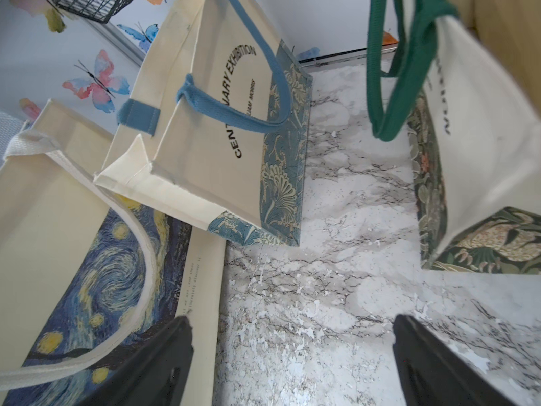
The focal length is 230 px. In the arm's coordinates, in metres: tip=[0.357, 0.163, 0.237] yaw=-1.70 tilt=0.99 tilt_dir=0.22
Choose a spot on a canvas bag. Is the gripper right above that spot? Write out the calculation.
Canvas bag: at (31, 222)
Going straight down, the gripper lands at: (374, 323)
Offset right in the picture ≈ -0.283 m
Offset up in the picture ≈ 0.084 m
Picture right, in the arm's axes = (cos(yaw), sin(yaw)) = (cos(-1.70), sin(-1.70)) = (-0.129, -0.992)
Picture up, in the arm's axes = (-sin(yaw), cos(yaw)) = (0.992, -0.129)
Move = offset right × picture right + offset up × picture up = -0.283 × (-0.129, -0.992) + 0.084 × (0.992, -0.129) = (0.120, 0.270) m
Target = tip + move = (0.357, 0.163) + (0.120, 0.270) = (0.477, 0.433) m
Length of the move = √(0.120² + 0.270²) = 0.295 m
Lined up (within 0.02 m)? 0.295 ≥ 0.02, so no
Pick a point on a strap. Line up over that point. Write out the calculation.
Strap: at (205, 105)
Going straight down, the gripper lands at: (374, 323)
Offset right in the picture ≈ -0.091 m
Offset up in the picture ≈ 0.171 m
Picture right, in the arm's axes = (cos(yaw), sin(yaw)) = (cos(-1.70), sin(-1.70)) = (-0.129, -0.992)
Picture up, in the arm's axes = (-sin(yaw), cos(yaw)) = (0.992, -0.129)
Move = offset right × picture right + offset up × picture up = -0.091 × (-0.129, -0.992) + 0.171 × (0.992, -0.129) = (0.181, 0.068) m
Target = tip + move = (0.357, 0.163) + (0.181, 0.068) = (0.538, 0.231) m
Length of the move = √(0.181² + 0.068²) = 0.193 m
Lined up before the move (within 0.02 m)? 0.193 ≥ 0.02, so no
